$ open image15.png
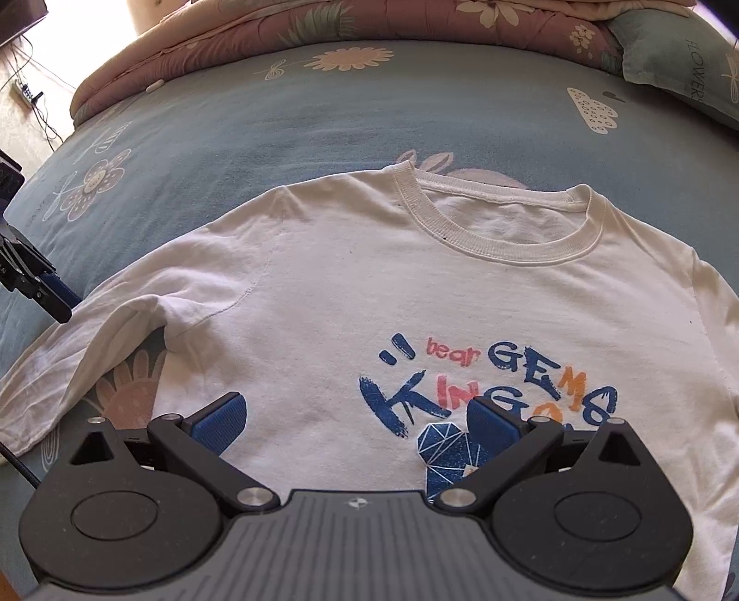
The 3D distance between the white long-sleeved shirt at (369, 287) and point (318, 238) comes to 64mm.
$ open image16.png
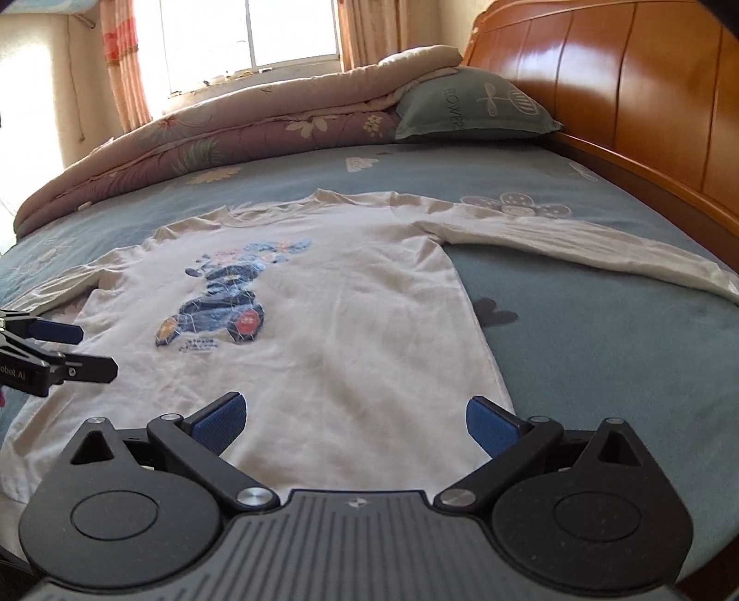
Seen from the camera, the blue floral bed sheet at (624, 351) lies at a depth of 197mm.
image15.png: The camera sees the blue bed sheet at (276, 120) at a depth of 374mm.
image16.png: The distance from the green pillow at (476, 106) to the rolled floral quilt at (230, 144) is 689mm.
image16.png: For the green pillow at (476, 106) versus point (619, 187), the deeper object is the green pillow at (476, 106).
